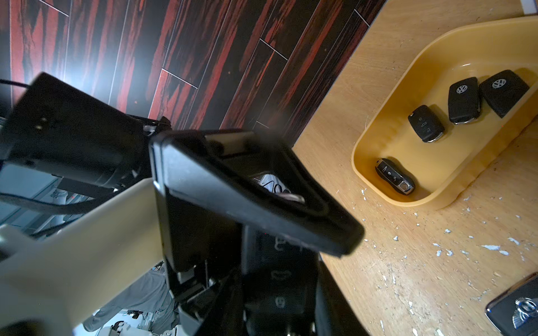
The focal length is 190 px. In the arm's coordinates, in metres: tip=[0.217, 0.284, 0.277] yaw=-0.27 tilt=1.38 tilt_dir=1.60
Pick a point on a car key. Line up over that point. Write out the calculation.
Car key: pixel (277, 273)
Going straight down, the gripper lands at: (480, 320)
Error right in the image ≈ 0.017 m (as if seen from straight overhead; perspective puts the point's pixel left of the landing spot)
Error up in the image ≈ -0.006 m (as if seen from straight overhead; perspective puts the point's pixel above the landing spot)
Image right, in the arm's axes = (cos(yaw), sin(yaw)) = (cos(-0.27), sin(-0.27)) = (0.964, -0.267)
Image up, in the arm's axes = (-sin(yaw), cos(yaw)) = (0.267, 0.964)
Move = error right × image right + error up × image up = 0.017 × (0.964, -0.267) + (-0.006) × (0.267, 0.964) = (0.015, -0.010) m
New position = tip + move = (0.217, 0.284) + (0.015, -0.010) = (0.232, 0.274) m
Length of the move = √(0.015² + (-0.010)²) = 0.018 m
Lined up already (within 0.02 m)? 0.018 < 0.02, so yes
